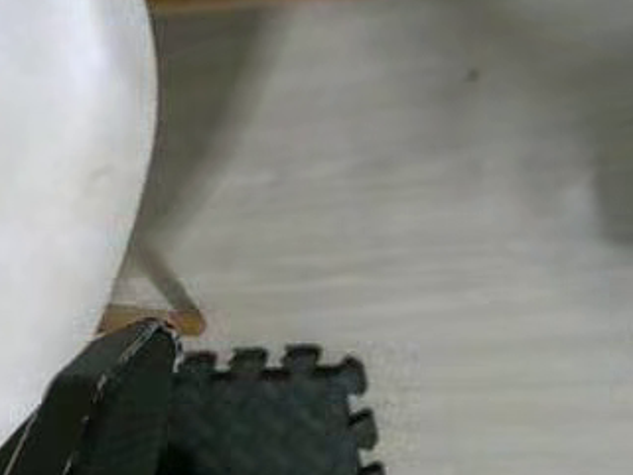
Operator: Work out how far the spot at pixel (68, 383) is from the camera's viewpoint.
Robot: 8.8 centimeters
Operator: Please estimate how far the spot at pixel (68, 383) lies from the spot at pixel (545, 215).
Robot: 60.4 centimeters
Operator: Which one's nearer, the spot at pixel (107, 241) or the spot at pixel (204, 280)?
Robot: the spot at pixel (107, 241)
Operator: How much distance separates the camera from the spot at pixel (113, 202)?
Robot: 35.1 centimeters
Operator: camera to the spot at pixel (531, 355) distance pls
Robot: 68.4 centimeters
Operator: What's the camera's distance to the spot at pixel (545, 215)?
Robot: 65.1 centimeters
